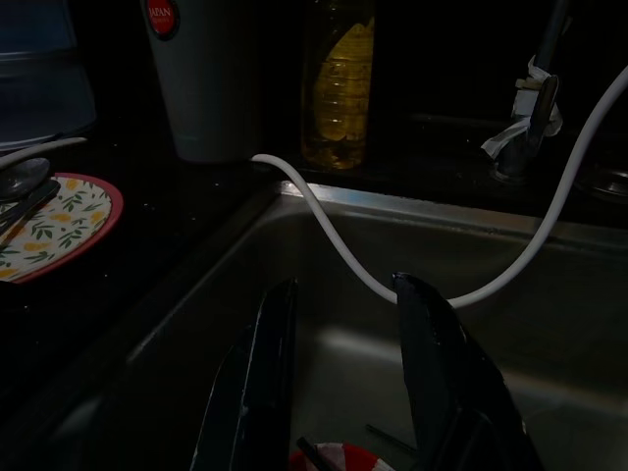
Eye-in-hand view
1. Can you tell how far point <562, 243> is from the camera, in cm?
37
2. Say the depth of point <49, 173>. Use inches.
16
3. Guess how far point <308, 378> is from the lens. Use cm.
45
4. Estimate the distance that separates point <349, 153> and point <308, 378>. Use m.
0.26
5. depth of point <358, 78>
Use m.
0.41
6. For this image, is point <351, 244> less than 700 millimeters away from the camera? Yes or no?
Yes
